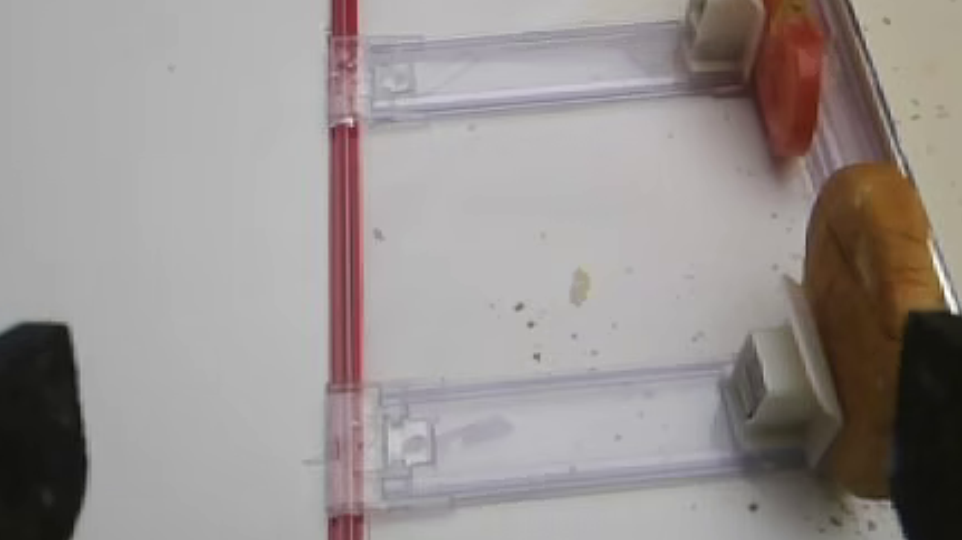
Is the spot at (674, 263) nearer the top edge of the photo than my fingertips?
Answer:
yes
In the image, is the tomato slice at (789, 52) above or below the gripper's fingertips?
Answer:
above
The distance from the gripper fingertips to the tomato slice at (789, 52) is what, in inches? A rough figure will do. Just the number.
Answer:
10
